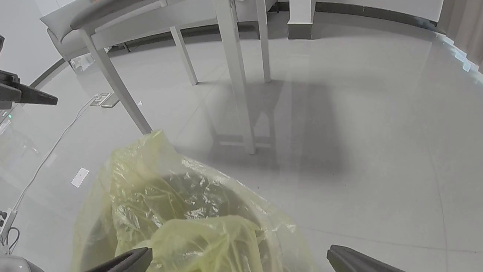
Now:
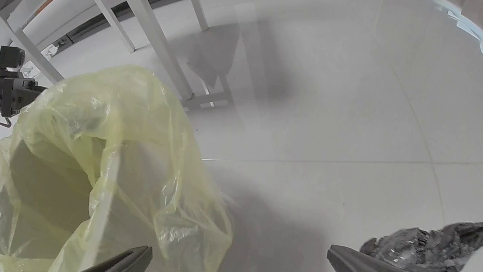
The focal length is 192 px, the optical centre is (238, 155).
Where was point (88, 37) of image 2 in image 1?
[147, 51]
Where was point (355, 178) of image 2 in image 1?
[383, 255]
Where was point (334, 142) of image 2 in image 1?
[372, 222]
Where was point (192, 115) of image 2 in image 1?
[254, 170]
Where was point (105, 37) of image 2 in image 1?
[166, 57]
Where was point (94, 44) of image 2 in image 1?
[152, 61]
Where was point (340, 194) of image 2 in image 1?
hidden
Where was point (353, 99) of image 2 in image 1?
[393, 184]
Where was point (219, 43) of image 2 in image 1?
[281, 100]
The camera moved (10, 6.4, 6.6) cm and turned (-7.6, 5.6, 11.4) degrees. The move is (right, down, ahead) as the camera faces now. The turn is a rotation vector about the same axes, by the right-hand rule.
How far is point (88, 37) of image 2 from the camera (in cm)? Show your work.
Same point in image 1: (147, 51)
Lens distortion: too large to triangulate
Estimated depth ≈ 109.4 cm
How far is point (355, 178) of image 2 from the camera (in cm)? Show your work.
Same point in image 1: (383, 255)
Lens distortion: too large to triangulate
Estimated depth ≈ 29.1 cm
